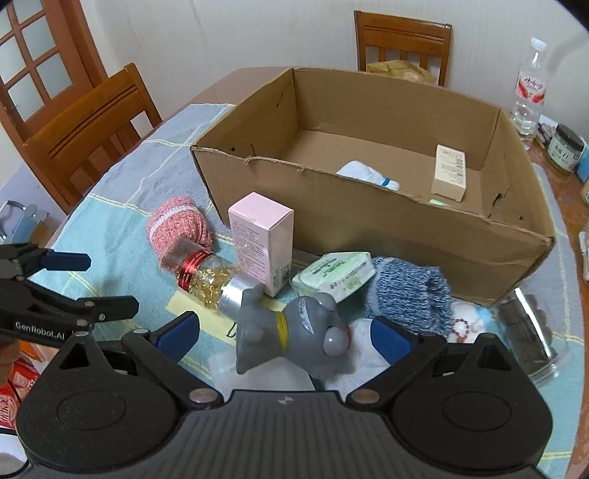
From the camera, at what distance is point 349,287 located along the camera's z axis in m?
0.183

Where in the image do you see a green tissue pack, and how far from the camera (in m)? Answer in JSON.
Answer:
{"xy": [335, 273], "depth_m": 0.184}

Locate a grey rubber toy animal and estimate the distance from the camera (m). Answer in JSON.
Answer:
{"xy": [295, 332], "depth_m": 0.145}

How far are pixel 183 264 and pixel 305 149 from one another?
0.781 feet

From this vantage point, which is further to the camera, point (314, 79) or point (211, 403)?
point (314, 79)

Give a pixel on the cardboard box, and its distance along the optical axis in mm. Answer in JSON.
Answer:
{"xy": [368, 206], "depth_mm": 171}

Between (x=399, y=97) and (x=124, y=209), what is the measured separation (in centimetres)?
39.8

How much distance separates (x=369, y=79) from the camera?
281 mm

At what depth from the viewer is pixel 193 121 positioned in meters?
0.466

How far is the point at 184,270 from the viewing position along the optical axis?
21.3cm

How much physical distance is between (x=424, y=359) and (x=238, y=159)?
0.174 m

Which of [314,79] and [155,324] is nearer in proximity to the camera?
[155,324]

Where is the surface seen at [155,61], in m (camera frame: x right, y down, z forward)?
(-0.784, -1.143, 1.202)

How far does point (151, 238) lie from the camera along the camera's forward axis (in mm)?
266

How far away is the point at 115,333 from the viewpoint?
9.04 inches

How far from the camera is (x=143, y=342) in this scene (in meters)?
0.078

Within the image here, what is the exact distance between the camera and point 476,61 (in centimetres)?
68.3

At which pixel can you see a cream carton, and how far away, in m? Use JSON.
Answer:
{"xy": [449, 173], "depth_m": 0.272}

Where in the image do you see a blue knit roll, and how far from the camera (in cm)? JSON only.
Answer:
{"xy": [409, 295], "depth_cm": 16.0}

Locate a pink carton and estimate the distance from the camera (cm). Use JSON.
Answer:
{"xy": [261, 240], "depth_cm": 18.9}

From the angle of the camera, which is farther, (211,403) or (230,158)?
(230,158)

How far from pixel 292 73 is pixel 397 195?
10.56 inches

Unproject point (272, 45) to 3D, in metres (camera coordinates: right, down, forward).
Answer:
(-0.065, -0.942, 0.986)
